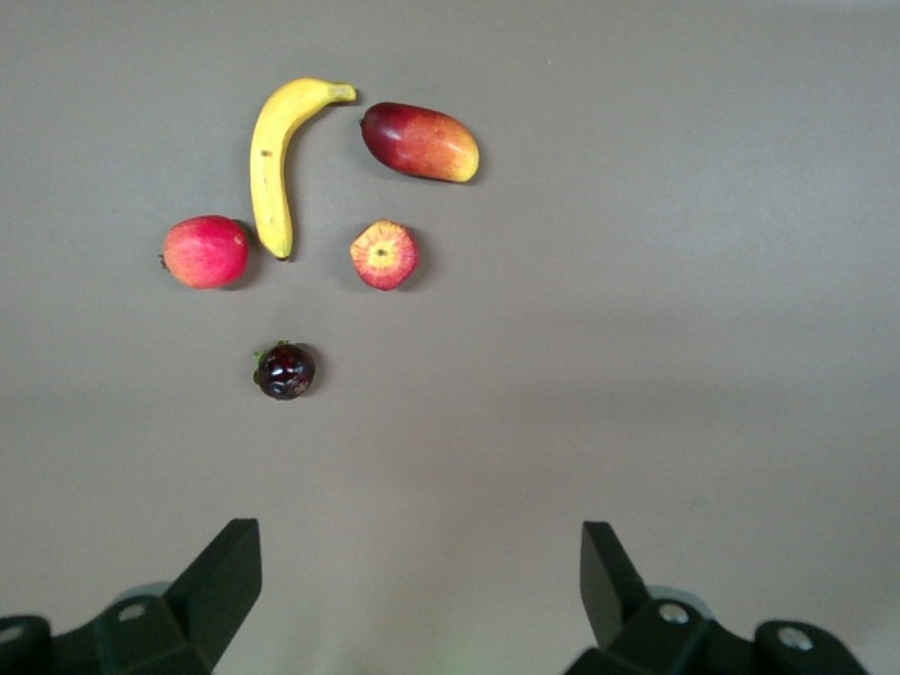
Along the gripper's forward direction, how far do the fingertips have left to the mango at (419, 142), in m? 0.382 metres.
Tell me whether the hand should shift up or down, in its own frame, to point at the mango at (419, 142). Up.
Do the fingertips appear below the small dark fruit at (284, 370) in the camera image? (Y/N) Y.
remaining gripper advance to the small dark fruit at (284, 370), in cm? 40.7 centimetres.
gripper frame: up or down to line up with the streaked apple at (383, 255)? Up.
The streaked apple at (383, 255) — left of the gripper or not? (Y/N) Y.
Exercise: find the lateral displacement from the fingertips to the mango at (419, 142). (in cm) 2.4 centimetres to the left.
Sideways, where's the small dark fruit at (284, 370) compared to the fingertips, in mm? 168 millimetres to the left.
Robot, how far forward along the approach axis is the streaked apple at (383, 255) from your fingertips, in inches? 15.1 inches.
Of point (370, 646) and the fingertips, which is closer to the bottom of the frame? Point (370, 646).
